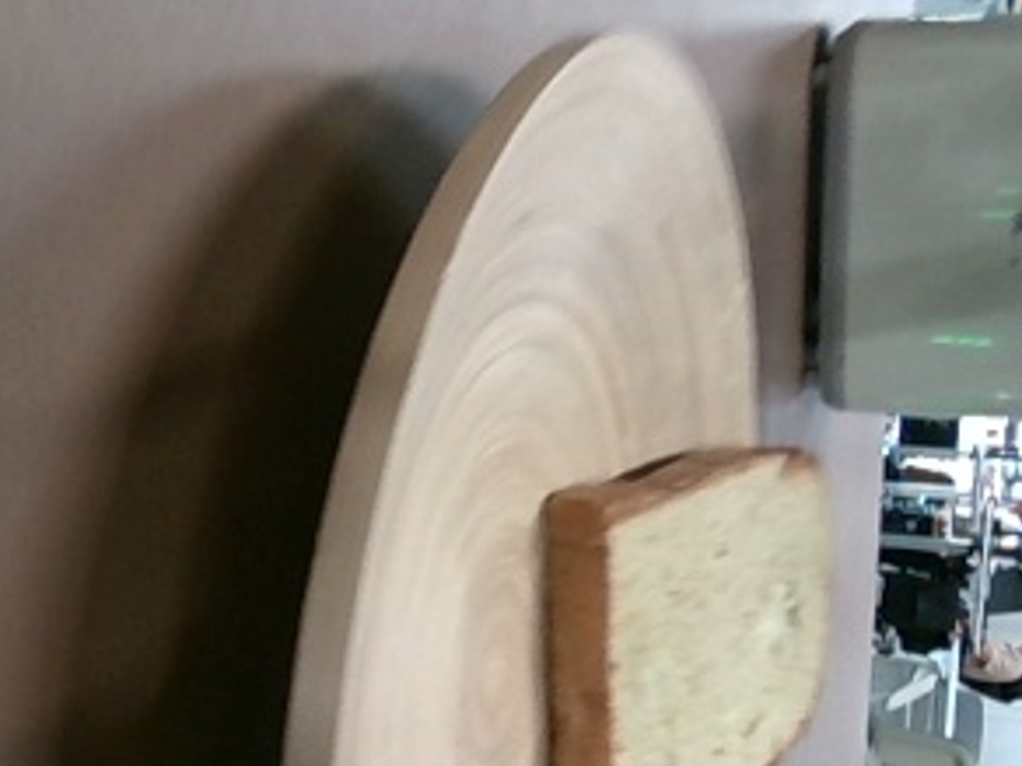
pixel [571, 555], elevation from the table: 0.032 m
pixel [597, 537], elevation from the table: 0.038 m
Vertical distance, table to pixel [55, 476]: 0.000 m
